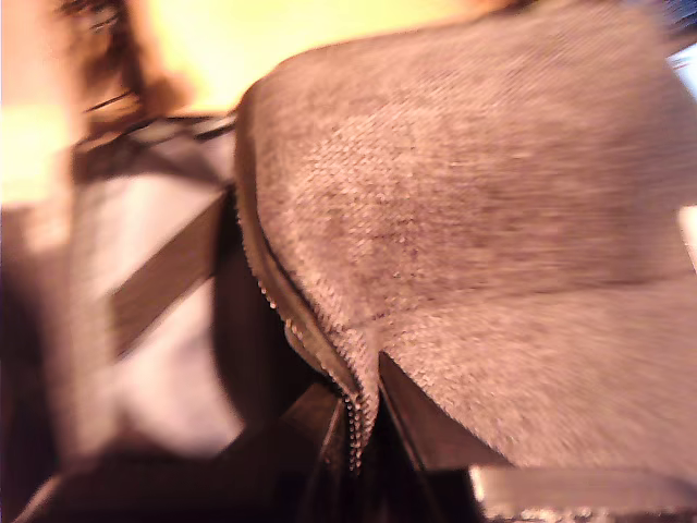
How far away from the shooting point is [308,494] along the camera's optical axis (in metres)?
0.073

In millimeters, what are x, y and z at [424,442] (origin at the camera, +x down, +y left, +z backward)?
(31, -12, -85)

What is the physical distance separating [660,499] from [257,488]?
4.3 cm

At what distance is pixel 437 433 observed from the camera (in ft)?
0.290

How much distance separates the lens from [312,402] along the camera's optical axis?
0.099 m

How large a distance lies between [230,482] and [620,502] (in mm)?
42

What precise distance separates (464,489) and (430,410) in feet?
0.131

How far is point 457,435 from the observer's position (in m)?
0.088

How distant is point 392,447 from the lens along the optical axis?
0.097 meters

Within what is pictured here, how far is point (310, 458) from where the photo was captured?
0.080 meters

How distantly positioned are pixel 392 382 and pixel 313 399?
19 mm

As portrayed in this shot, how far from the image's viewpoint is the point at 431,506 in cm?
7.1

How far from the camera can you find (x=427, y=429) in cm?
8.9

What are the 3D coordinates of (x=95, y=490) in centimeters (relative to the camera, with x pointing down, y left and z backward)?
(2.5, 2.8, -5.4)

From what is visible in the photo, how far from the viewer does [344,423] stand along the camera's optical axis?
10.3cm

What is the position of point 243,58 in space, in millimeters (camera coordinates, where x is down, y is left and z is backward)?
(-166, 91, -400)

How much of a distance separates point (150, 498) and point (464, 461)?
4.7cm
